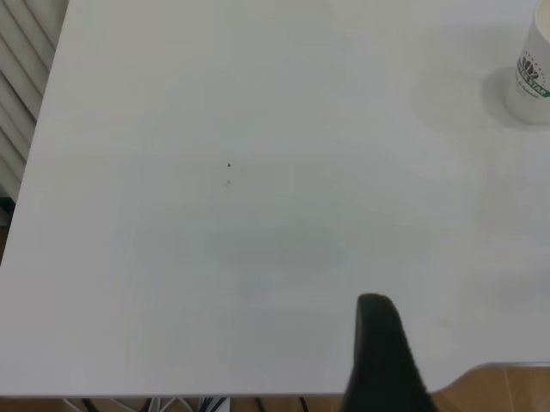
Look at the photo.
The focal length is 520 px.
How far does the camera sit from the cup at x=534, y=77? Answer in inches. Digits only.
21.2
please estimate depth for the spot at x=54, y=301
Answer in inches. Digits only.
19.7
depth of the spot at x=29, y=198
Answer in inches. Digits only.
21.8
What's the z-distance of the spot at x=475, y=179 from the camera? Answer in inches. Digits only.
21.6
